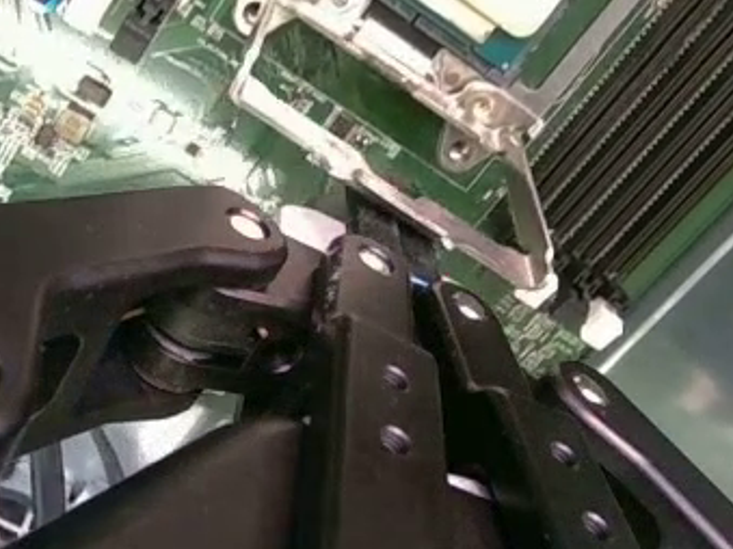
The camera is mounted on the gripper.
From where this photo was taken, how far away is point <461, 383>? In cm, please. 10.9
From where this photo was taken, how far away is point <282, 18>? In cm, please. 18.5
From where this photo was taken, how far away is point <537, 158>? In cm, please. 20.4
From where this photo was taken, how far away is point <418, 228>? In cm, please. 15.6
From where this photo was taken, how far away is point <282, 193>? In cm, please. 20.5
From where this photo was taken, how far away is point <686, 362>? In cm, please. 20.4
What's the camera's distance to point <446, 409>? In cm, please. 11.0
